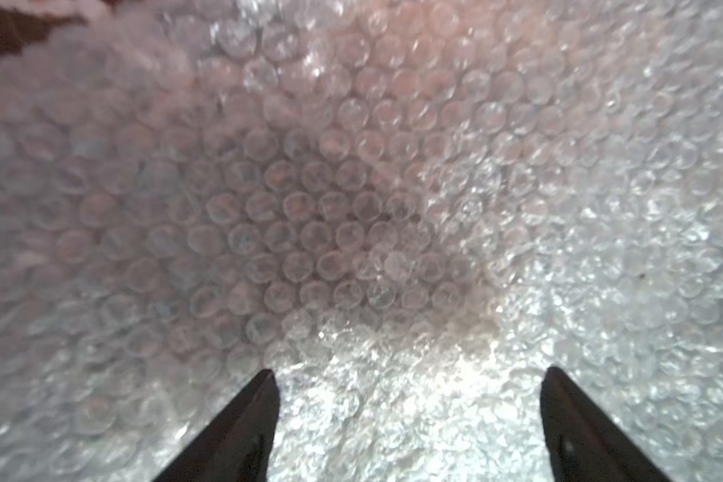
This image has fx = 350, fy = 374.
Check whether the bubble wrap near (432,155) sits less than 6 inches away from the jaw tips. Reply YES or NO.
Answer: YES
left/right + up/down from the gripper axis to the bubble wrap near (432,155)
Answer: right: 0.3 inches / up: 1.8 inches
